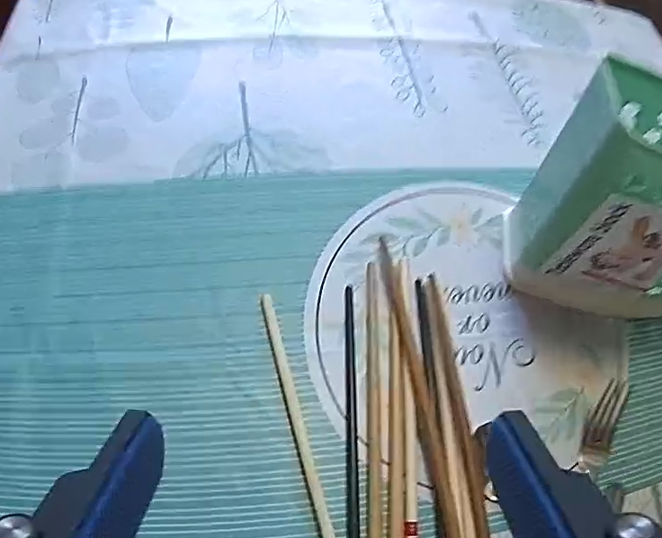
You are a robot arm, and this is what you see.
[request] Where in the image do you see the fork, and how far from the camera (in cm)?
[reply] column 598, row 419, 29.7 cm
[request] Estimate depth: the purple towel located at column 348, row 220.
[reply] no purple towel visible
